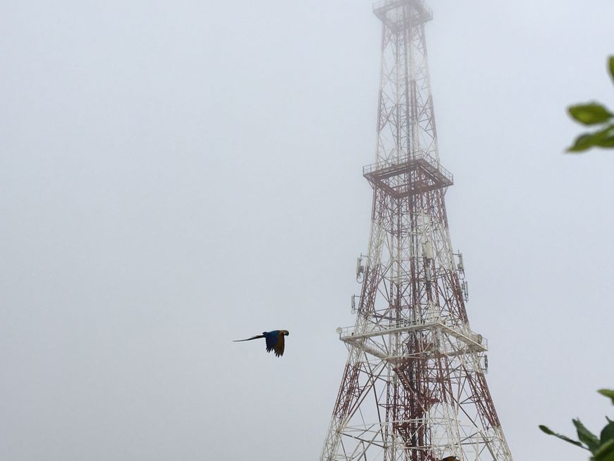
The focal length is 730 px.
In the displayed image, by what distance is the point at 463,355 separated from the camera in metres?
29.0

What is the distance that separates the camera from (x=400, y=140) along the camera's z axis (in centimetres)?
3221

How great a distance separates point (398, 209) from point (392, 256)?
82.9 inches

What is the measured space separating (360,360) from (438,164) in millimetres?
8945

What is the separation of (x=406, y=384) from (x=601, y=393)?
2816 cm

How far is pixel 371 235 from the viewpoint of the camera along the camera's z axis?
30.9 m

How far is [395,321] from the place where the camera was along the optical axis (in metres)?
29.5

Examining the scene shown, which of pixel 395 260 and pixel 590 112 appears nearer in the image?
pixel 590 112

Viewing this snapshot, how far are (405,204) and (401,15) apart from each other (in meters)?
9.68

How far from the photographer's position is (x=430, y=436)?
27129 mm

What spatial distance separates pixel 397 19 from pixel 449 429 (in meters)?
18.9

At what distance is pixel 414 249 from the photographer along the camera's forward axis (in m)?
30.6

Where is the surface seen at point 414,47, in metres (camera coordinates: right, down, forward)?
(5.00, -8.56, 34.13)

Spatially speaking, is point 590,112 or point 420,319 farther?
point 420,319

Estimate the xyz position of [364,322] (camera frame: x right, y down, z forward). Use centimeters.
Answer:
(230, 365, 2933)

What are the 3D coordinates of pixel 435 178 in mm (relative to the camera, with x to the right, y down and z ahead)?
(5460, -2210, 31169)

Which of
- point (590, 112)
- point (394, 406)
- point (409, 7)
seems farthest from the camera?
point (409, 7)

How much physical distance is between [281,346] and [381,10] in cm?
3207

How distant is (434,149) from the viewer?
31.9 metres

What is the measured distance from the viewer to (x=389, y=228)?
102ft

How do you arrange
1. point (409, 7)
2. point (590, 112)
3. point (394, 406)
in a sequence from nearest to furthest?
point (590, 112) → point (394, 406) → point (409, 7)

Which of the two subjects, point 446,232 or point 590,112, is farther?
point 446,232

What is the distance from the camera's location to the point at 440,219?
31.2 meters
